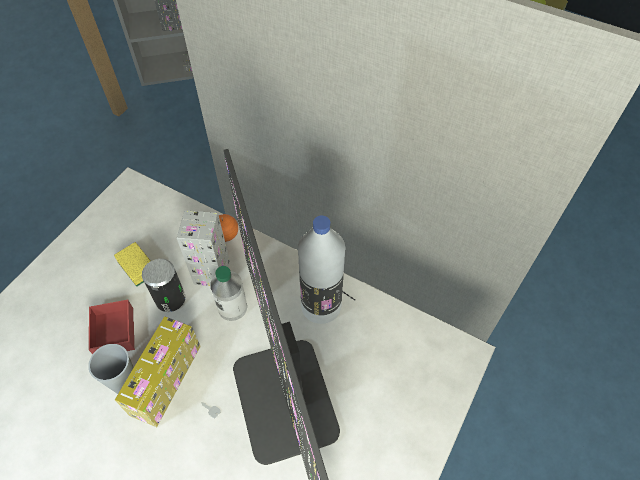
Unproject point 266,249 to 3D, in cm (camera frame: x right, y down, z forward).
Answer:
(-12.5, 2.2, 132.3)

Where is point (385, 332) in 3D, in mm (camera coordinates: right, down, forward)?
(139, 197, 1206)

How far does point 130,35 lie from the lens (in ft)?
8.91

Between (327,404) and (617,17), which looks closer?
(327,404)

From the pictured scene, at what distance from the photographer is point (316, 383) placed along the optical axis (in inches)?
44.61

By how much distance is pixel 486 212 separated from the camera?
136.9cm

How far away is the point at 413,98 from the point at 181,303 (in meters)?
0.67

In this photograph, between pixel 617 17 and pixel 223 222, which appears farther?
pixel 617 17

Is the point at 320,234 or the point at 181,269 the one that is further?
the point at 181,269

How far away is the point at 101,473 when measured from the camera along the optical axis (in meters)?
1.05

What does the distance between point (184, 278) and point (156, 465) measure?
40.1 cm

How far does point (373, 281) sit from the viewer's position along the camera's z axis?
190.4 cm

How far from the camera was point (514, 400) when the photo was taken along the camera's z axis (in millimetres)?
2010

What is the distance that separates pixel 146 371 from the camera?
3.459 ft

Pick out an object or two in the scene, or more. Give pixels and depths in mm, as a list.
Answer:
- can (163,285): 1137 mm
- box (202,245): 1130 mm

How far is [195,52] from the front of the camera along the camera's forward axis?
1.49 metres

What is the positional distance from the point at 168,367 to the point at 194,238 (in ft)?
0.82

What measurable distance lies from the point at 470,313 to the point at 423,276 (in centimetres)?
18.8
